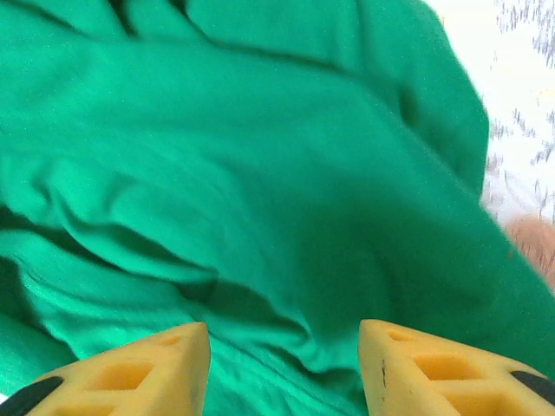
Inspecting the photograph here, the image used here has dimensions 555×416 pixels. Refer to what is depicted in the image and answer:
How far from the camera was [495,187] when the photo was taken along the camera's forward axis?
0.599 ft

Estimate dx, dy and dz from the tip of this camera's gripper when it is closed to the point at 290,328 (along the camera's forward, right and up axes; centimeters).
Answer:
(7.1, 0.4, -2.3)

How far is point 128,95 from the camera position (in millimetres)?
170

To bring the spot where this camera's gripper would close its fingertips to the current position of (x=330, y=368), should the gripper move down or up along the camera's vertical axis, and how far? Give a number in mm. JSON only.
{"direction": "down", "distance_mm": 43}

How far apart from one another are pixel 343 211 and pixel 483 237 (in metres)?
0.069

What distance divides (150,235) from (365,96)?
12.8 cm

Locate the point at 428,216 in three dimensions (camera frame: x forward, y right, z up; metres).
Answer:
(0.164, 0.072, -0.004)

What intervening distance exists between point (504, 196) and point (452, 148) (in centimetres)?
4.0

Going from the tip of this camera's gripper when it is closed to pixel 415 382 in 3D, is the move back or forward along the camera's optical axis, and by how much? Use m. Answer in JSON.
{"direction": "back", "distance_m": 0.033}

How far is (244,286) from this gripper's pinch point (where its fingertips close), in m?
0.078

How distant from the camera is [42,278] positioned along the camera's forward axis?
172 mm

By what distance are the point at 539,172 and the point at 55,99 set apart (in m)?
0.260

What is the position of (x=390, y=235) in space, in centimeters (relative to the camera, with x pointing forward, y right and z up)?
(16.7, 5.5, -1.4)

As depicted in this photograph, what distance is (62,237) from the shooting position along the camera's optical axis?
17.6cm

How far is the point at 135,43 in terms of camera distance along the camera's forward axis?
170 mm

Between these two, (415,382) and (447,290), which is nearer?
(415,382)

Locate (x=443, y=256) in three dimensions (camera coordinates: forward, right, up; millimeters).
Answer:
(163, 79, -23)

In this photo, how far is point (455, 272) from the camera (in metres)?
0.162

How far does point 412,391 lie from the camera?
0.062 meters

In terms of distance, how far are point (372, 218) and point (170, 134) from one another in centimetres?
11.0

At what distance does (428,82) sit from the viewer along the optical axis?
0.580 feet

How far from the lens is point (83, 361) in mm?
70

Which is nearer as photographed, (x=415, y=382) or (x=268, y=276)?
(x=415, y=382)

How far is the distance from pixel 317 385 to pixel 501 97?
0.184 meters
